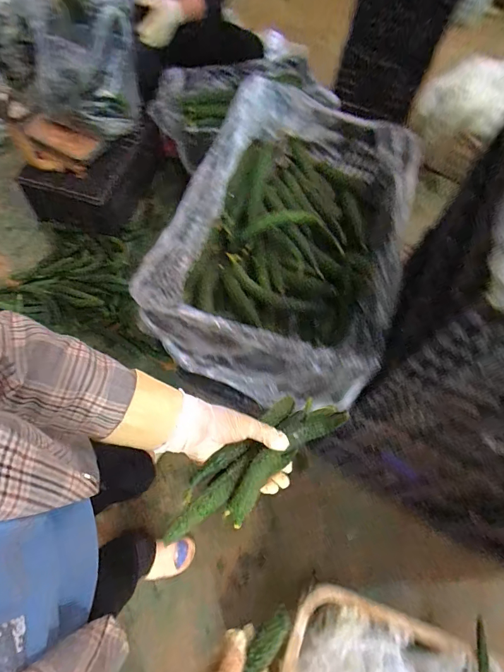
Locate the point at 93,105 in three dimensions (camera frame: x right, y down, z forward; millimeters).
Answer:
(-579, -839, 1354)

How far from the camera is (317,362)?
0.584m

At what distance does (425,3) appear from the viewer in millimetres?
1435

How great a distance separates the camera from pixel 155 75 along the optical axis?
1479 millimetres

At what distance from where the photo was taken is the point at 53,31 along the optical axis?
1.257m

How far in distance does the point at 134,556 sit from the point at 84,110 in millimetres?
1512

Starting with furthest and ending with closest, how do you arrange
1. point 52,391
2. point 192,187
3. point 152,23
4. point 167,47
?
1. point 167,47
2. point 152,23
3. point 192,187
4. point 52,391

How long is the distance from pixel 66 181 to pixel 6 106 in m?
0.348

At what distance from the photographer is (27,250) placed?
1519mm

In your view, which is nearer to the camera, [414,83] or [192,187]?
[192,187]

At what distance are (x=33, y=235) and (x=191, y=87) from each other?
88.9 cm

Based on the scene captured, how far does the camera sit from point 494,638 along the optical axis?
1.054 metres

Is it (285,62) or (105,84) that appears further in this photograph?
(285,62)

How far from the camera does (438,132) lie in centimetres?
168.0

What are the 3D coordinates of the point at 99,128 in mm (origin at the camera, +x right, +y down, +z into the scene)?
(-587, -798, 1430)

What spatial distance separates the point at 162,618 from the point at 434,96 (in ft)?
7.137

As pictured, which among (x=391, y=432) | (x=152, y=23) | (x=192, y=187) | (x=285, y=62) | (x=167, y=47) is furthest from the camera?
(x=285, y=62)

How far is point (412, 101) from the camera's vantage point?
5.681 ft

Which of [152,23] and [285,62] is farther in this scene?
[285,62]

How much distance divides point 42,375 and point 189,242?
1.393 ft

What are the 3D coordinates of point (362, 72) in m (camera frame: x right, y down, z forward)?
(0.481, -1.147, 1.621)

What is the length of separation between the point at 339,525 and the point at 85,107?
5.586ft

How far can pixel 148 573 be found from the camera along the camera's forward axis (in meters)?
1.048
